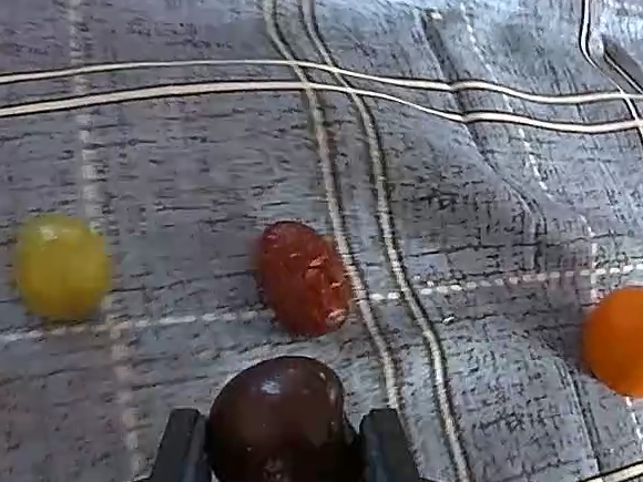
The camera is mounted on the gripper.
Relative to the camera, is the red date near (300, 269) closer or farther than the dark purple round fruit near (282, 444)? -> farther
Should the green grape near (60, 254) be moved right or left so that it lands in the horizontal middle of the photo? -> right
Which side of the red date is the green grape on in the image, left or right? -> left
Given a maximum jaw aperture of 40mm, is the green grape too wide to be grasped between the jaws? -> No.
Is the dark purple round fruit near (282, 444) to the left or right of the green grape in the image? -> right
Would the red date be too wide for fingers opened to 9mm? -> Yes.
